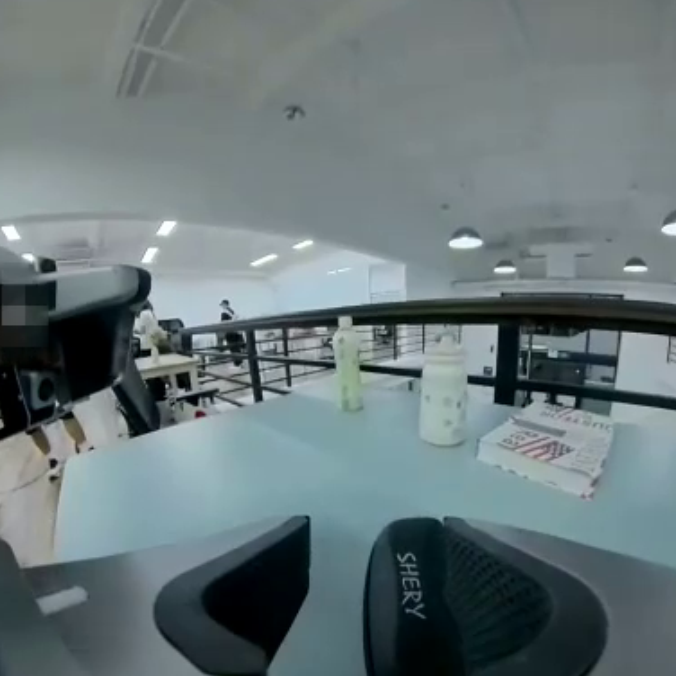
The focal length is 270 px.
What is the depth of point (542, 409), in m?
0.490
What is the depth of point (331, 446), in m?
0.468
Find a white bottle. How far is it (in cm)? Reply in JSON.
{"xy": [443, 391], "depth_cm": 42.5}
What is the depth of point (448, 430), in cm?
43.5
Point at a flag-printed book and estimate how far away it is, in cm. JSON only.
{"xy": [547, 443], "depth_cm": 35.5}
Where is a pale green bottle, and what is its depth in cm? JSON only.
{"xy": [347, 365], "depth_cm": 62.5}
